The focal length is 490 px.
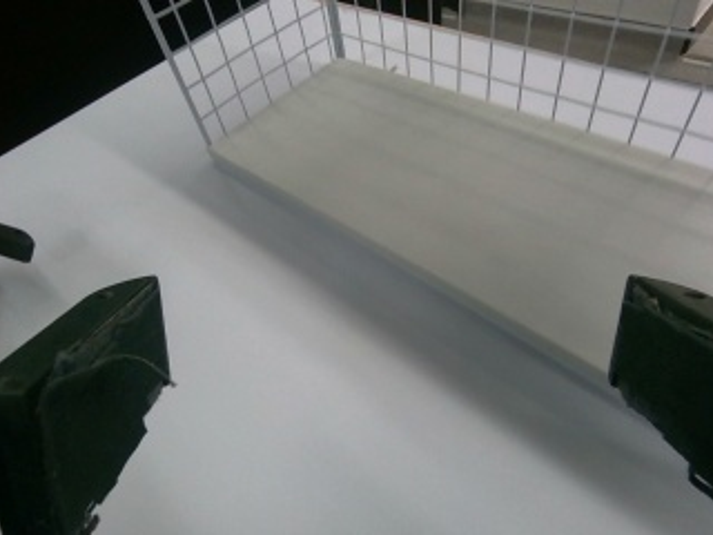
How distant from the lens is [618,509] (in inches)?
7.67

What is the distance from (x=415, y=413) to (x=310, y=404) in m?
0.053

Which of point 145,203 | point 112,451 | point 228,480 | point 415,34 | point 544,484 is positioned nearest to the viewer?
point 112,451

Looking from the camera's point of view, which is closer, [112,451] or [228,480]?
[112,451]

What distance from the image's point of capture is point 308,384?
0.825ft

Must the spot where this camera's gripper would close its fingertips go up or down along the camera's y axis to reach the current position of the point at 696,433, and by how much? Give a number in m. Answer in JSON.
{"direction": "down", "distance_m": 0.019}

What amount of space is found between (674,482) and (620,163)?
180 mm

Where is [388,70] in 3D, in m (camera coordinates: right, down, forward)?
(0.028, -0.174, 0.427)

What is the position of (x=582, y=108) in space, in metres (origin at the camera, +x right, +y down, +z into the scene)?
(0.166, -0.117, 0.357)

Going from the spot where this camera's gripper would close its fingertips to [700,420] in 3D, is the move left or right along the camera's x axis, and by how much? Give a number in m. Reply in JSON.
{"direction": "right", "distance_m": 0.045}

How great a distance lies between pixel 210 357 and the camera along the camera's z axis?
0.892 feet

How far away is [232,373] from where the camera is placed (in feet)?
0.864

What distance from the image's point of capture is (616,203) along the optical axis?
27.5cm

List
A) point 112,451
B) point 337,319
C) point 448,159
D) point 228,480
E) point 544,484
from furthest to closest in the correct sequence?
1. point 448,159
2. point 337,319
3. point 228,480
4. point 544,484
5. point 112,451

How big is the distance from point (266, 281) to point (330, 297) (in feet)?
0.147

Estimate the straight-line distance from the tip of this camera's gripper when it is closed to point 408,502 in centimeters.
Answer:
13.6

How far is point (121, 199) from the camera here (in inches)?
14.80

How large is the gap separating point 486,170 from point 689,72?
152.0 centimetres

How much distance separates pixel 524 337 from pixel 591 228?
0.078 metres

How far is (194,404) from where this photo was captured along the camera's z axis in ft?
0.837

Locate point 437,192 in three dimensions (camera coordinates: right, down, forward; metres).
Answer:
(0.050, -0.047, 0.303)

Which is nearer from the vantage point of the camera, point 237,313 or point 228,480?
point 228,480

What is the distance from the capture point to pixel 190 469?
0.234 m

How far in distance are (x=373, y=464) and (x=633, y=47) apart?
1.763m

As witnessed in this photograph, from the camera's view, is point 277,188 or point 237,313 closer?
point 237,313

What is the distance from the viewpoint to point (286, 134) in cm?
36.8

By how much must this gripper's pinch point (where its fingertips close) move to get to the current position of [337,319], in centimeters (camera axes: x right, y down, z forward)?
(-1.7, 2.3, 16.1)
